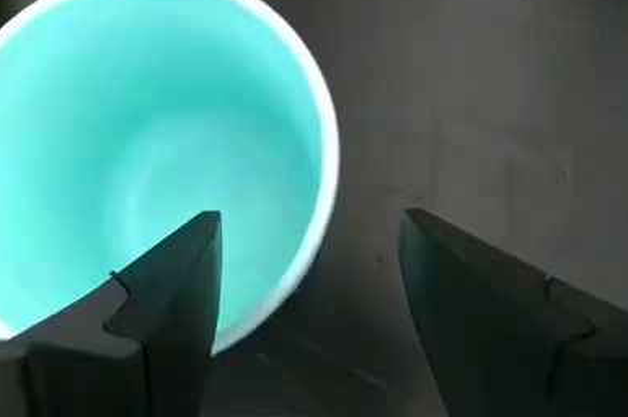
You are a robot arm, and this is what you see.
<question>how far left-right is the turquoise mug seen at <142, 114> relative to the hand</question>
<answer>Left 48 millimetres.</answer>
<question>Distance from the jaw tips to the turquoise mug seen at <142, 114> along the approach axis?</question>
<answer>Approx. 67 millimetres.</answer>
